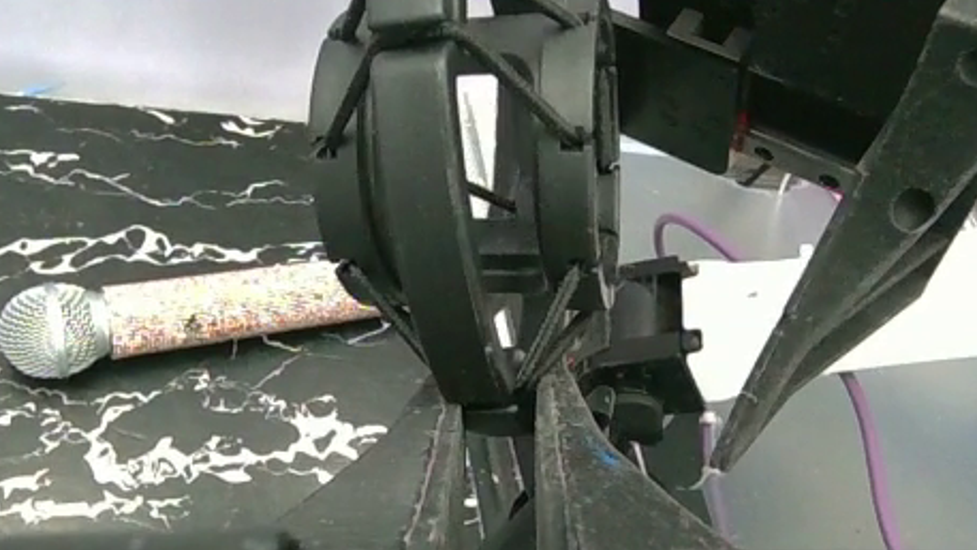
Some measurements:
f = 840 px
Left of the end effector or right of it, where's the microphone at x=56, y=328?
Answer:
left
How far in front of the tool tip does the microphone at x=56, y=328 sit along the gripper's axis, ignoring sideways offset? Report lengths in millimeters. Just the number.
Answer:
172
